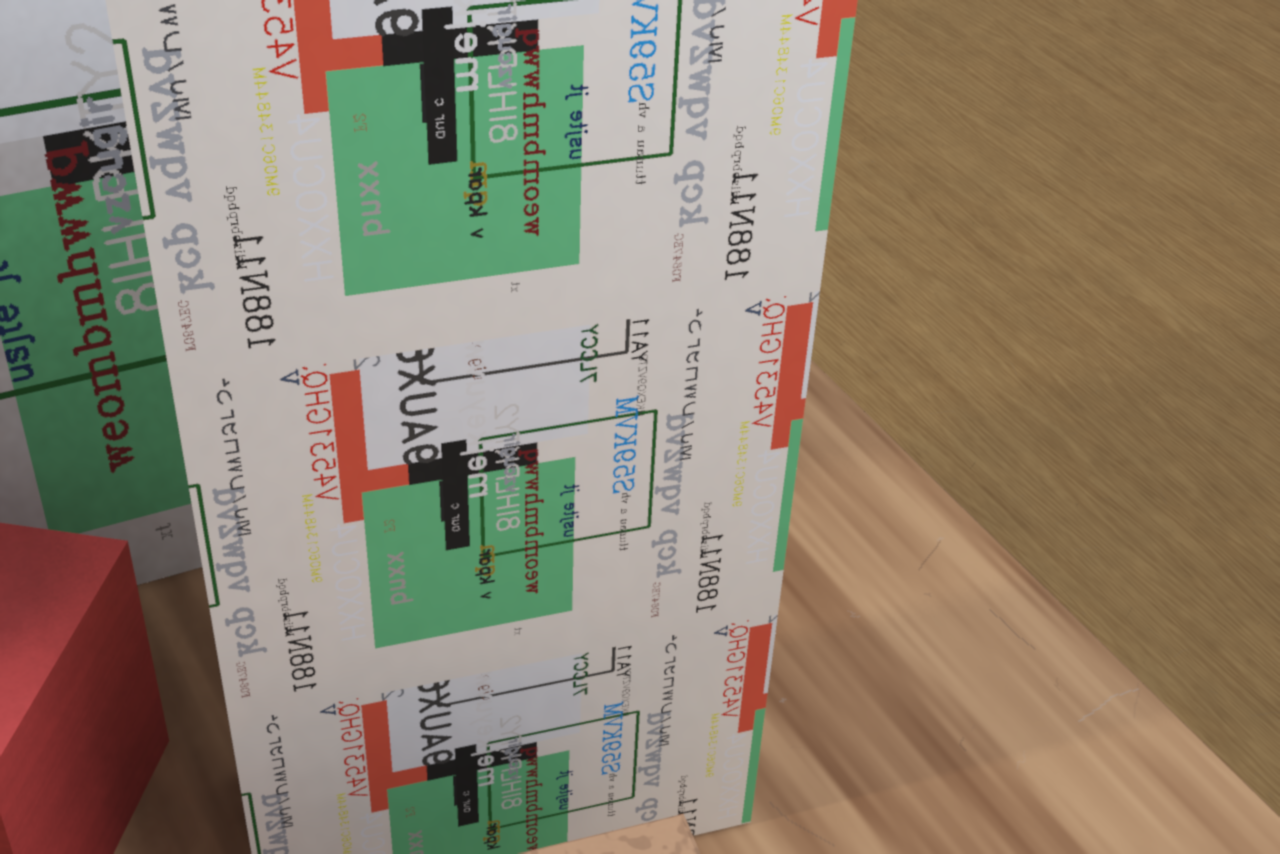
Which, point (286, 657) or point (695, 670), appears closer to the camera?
point (286, 657)

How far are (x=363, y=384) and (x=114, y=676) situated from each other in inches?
3.82

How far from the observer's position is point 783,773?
31.0cm

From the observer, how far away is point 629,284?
0.713ft

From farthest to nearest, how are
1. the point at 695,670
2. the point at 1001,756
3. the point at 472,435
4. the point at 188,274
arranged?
the point at 1001,756, the point at 695,670, the point at 472,435, the point at 188,274

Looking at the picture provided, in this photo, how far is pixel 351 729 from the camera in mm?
253

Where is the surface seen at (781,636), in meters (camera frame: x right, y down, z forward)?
(0.029, 0.042, 0.337)

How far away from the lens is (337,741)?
25.4 cm

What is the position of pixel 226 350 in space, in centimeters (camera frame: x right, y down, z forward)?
(-5.1, -0.9, 20.5)

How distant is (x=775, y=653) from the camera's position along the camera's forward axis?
33.4 centimetres

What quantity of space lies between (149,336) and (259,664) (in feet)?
0.302

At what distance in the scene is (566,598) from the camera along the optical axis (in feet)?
0.820

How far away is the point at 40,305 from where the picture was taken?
29.3 centimetres

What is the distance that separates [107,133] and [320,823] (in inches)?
4.72

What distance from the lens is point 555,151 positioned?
0.201m

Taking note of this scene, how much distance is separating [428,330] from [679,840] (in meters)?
0.083

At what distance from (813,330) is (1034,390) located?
5.826 ft

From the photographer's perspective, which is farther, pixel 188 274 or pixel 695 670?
pixel 695 670

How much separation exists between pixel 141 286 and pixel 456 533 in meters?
0.100

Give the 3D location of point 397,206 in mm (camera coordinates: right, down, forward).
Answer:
(-29, -26, 200)

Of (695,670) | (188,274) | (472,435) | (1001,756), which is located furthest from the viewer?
(1001,756)

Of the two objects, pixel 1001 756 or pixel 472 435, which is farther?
pixel 1001 756

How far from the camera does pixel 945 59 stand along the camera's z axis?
2.616m
